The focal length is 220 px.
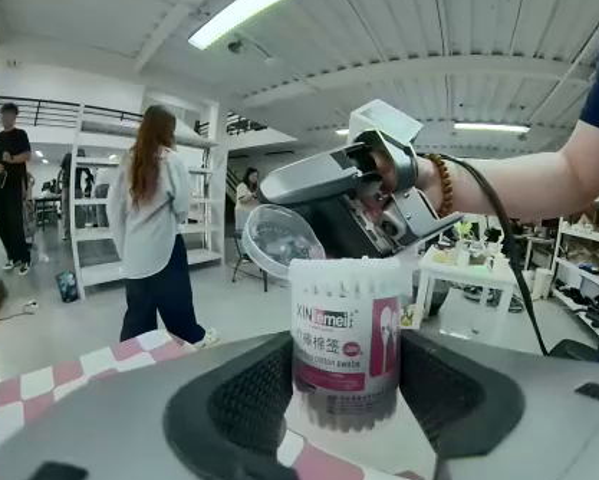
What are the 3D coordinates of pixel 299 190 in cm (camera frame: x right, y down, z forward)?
(-0.1, -3.7, 16.0)

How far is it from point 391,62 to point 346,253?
9.995ft

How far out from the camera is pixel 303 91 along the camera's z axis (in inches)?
115.65

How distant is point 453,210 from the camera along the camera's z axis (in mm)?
208

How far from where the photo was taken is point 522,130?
2055 millimetres

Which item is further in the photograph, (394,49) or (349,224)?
(394,49)

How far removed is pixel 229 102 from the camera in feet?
11.229

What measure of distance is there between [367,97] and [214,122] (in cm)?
258.8

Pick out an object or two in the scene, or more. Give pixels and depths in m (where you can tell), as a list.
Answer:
- cotton swab container [351, 334]: 0.079 m
- clear lid [280, 245]

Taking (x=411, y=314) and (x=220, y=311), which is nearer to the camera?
(x=411, y=314)

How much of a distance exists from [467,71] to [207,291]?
3970 millimetres

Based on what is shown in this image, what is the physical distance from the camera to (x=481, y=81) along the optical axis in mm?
1815

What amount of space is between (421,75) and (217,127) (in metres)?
3.152

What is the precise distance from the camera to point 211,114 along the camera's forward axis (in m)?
3.396

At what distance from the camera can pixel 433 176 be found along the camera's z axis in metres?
0.201

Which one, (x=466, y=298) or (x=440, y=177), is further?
(x=466, y=298)

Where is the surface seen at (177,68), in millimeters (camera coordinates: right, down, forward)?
(-1885, -2406, 2528)

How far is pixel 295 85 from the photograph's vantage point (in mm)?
2969
